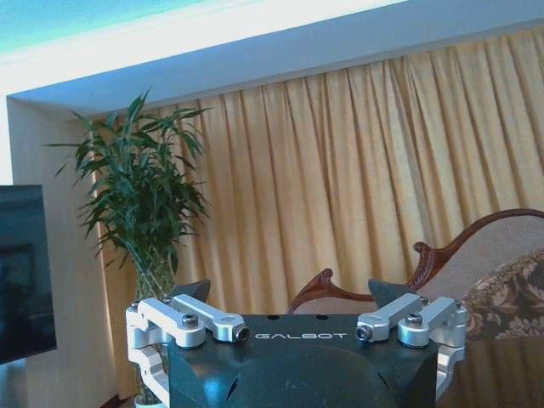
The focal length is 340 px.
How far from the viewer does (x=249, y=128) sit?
2697 mm

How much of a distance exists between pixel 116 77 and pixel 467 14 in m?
2.212

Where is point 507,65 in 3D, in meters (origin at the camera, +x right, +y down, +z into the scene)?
(1.748, -1.064, 2.471)

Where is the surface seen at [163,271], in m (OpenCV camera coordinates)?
(-0.662, 0.381, 2.019)

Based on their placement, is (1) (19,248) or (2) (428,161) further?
(2) (428,161)

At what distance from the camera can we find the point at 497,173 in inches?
95.60

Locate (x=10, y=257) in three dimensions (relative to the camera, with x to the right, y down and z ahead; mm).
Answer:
(-1441, 266, 1821)

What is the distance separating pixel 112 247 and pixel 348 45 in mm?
2361

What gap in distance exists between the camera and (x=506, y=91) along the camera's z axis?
2460 mm

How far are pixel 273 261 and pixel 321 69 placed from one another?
1.526 m

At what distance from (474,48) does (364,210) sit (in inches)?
58.75

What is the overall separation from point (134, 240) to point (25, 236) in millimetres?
599

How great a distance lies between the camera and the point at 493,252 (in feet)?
5.963

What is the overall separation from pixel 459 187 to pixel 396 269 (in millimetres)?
771

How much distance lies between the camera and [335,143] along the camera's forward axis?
102.44 inches

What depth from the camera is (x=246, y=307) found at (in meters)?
2.600

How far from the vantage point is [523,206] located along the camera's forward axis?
2.346 meters

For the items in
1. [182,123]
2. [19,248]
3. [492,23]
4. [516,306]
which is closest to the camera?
[516,306]

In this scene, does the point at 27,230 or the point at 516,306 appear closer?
the point at 516,306

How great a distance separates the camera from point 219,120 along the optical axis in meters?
2.735

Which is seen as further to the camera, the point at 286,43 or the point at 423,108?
the point at 423,108

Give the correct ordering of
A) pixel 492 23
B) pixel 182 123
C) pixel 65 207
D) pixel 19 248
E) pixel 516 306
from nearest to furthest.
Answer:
pixel 516 306
pixel 19 248
pixel 492 23
pixel 65 207
pixel 182 123

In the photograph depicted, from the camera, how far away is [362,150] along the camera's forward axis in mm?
2565
